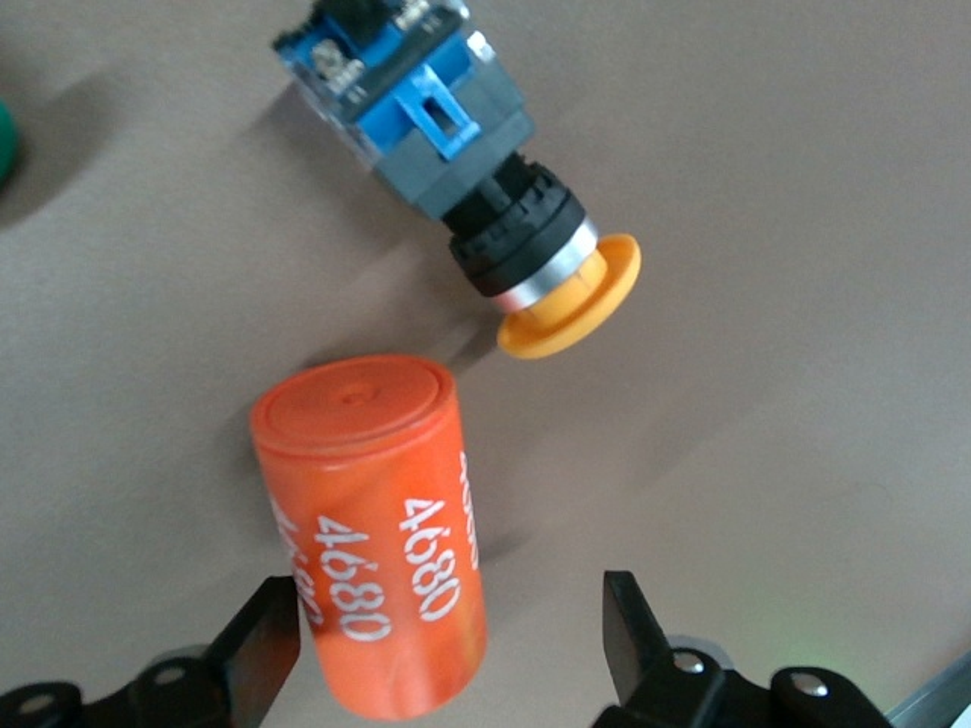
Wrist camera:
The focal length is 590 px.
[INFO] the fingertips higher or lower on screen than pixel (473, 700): higher
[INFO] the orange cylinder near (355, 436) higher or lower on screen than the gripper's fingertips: higher
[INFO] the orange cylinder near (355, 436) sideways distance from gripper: 16 millimetres left
